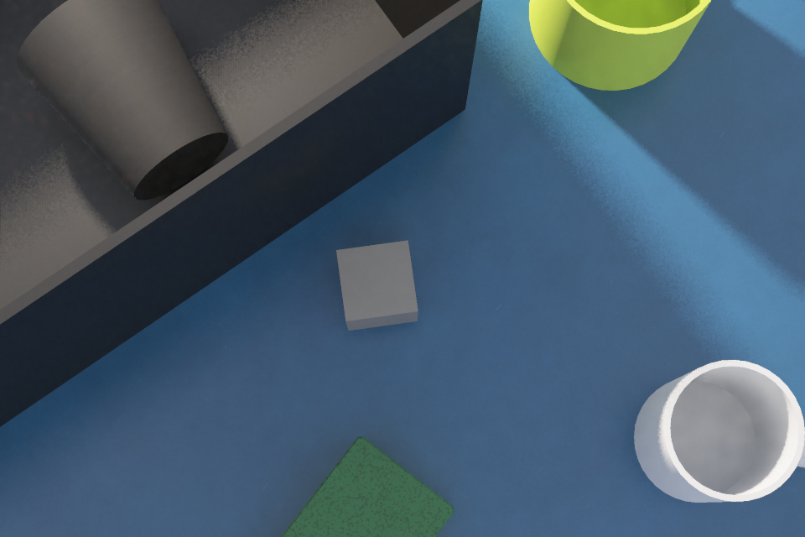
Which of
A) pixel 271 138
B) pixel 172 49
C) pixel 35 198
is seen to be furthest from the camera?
pixel 35 198

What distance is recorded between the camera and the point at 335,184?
738 millimetres

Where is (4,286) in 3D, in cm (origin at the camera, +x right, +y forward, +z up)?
(-21.7, 75.5, -1.0)

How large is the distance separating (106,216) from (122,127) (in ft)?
0.264

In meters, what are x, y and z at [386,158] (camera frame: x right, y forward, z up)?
(-0.009, 0.760, 0.060)

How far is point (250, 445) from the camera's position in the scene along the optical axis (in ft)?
2.438

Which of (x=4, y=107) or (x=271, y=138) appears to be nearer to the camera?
(x=271, y=138)

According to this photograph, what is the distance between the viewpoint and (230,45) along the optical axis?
0.778 metres

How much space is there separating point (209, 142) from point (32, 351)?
143 mm

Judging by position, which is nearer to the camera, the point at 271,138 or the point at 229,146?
the point at 271,138

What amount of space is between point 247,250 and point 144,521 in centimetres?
15.4

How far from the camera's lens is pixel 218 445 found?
29.25 inches

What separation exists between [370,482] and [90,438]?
0.155 meters

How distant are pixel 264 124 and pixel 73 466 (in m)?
0.212

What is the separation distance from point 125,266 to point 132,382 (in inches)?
5.54

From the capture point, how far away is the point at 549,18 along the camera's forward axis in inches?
28.77

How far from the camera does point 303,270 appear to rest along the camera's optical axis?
0.759 metres

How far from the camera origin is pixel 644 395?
0.748m

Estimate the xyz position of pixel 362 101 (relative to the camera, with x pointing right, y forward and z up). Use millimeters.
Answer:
(-18, 631, 76)

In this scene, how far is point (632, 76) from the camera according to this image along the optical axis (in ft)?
2.477

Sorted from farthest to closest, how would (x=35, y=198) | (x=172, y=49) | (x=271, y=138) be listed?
(x=35, y=198) > (x=172, y=49) > (x=271, y=138)

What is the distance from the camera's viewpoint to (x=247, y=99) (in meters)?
0.773
